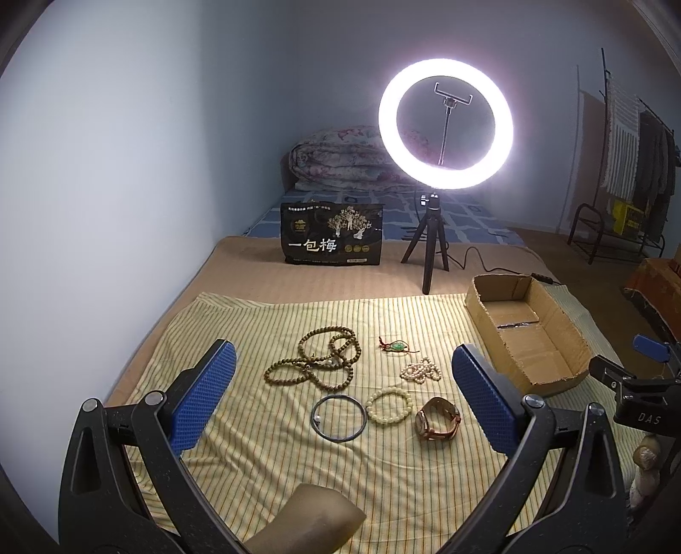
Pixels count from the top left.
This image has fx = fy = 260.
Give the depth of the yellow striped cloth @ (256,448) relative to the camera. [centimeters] From the lens, the yellow striped cloth @ (256,448) is about 25.0 centimeters away.
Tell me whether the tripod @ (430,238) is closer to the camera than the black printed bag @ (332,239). yes
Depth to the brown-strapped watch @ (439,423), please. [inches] Along the camera's viewing axis, the brown-strapped watch @ (439,423) is 10.9 inches out.
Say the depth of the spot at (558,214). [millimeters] The spot at (558,214) sits 1598 millimeters from the camera.
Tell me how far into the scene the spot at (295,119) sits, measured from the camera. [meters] Seen from the camera, the spot at (295,119) lies at a depth of 1.326 meters.
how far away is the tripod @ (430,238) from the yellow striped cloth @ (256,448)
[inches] From the yellow striped cloth @ (256,448) to the tripod @ (430,238) it is 18.9 inches.
